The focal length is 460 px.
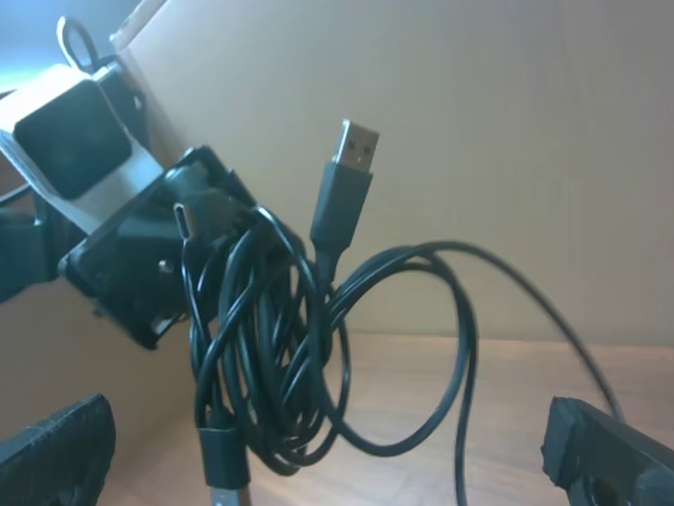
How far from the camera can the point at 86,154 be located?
208mm

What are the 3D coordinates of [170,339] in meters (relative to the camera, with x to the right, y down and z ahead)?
(-0.370, 0.193, 1.016)

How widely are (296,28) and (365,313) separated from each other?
548 millimetres

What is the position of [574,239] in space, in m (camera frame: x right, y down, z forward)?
(0.310, -0.017, 0.595)

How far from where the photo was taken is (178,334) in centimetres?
103.0

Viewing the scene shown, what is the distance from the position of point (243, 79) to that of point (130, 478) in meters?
0.771

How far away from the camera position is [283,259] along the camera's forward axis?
0.476ft

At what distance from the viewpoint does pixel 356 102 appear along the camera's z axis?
0.707 meters

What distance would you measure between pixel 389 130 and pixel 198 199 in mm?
539

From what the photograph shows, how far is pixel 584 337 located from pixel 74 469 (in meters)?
0.704

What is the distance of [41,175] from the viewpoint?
19.6 cm

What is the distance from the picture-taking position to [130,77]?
1072 millimetres

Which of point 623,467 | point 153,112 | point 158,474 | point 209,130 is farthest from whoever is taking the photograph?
point 153,112

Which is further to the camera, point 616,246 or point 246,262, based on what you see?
point 616,246

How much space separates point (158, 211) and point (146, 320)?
61 mm

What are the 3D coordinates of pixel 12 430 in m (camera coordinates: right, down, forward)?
(-0.585, 0.320, 0.818)

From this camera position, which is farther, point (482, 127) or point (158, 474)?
point (158, 474)

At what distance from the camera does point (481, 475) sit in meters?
0.521

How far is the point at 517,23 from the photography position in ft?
1.693

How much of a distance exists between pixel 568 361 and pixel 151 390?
0.811 m

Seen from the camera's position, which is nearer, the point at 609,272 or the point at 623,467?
the point at 623,467

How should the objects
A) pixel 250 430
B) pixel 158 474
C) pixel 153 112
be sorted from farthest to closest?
pixel 153 112, pixel 158 474, pixel 250 430

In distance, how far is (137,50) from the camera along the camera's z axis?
100.6 centimetres
